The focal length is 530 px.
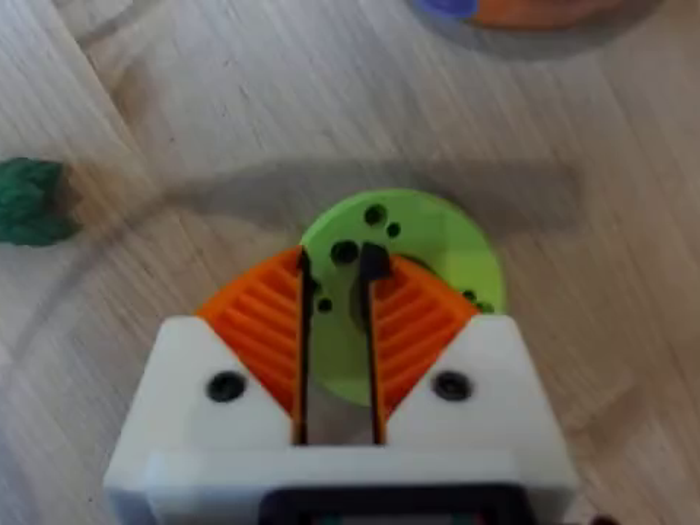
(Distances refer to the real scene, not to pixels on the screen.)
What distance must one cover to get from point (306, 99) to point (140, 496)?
0.163m

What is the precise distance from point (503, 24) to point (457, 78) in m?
0.033

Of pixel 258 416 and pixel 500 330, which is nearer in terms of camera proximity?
pixel 258 416

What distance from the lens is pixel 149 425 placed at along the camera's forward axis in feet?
0.425

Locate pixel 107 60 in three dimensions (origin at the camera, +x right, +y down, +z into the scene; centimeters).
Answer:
(-9.9, -8.2, 21.1)

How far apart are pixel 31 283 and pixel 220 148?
0.317 ft

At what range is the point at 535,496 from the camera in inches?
4.48

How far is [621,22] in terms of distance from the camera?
23.6cm

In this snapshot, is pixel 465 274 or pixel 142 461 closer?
pixel 142 461

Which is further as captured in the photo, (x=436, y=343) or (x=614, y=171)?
(x=614, y=171)

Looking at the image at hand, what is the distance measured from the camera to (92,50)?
21.0cm

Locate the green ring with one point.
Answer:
(414, 254)

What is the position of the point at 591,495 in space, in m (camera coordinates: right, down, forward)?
(0.111, 0.107, 0.253)

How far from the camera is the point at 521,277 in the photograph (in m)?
0.240

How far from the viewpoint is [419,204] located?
0.702 ft

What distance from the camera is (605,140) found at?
23.9 centimetres

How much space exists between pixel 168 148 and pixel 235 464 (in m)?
0.149

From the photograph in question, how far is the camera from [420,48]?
0.742ft
